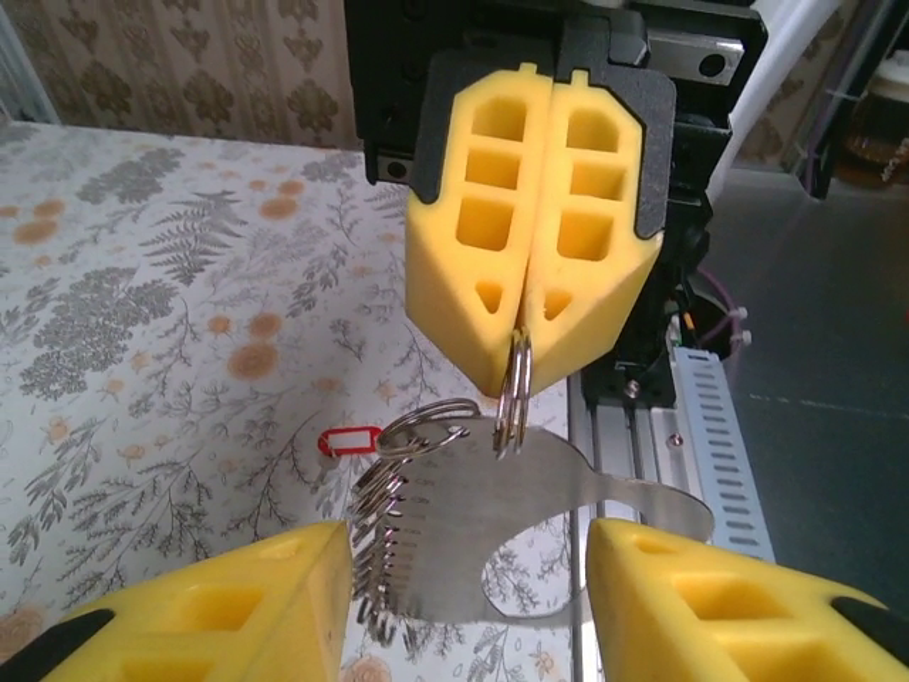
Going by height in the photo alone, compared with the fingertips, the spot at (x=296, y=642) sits lower.
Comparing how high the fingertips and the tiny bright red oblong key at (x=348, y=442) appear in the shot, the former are lower.
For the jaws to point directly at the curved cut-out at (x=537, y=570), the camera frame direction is down.
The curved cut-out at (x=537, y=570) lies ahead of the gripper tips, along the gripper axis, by 17.8 centimeters.
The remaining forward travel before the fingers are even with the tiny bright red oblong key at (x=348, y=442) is 25.8 centimeters.
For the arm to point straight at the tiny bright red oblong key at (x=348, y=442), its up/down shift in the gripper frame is 16.8 centimeters down.
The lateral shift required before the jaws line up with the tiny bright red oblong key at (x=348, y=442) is 8.3 centimeters left.
